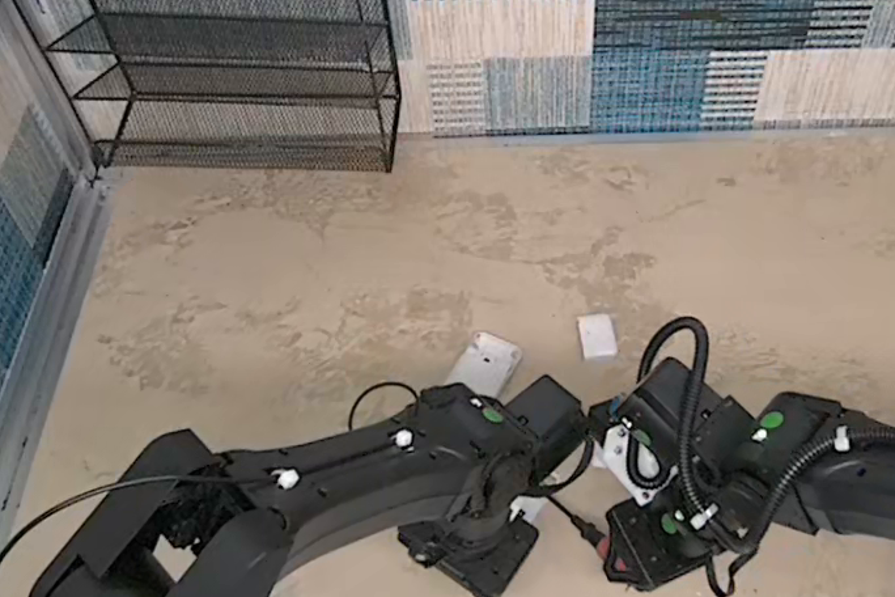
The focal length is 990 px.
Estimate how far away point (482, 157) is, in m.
1.233
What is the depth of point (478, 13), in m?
1.139
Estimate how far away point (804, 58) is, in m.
1.205
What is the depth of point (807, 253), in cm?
112.5
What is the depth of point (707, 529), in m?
0.653
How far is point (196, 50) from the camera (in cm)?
116.0
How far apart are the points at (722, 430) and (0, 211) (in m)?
0.826
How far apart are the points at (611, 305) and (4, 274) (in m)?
0.667
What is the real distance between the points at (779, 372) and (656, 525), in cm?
32.5
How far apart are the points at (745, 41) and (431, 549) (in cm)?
70.3
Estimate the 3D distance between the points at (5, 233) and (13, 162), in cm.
8.1
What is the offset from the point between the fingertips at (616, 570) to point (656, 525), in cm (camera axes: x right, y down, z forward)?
2.1, -6.5, -9.2
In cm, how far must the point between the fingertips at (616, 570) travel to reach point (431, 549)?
16.5
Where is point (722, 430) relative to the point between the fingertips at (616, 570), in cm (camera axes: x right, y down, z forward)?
5.9, -15.0, -15.6
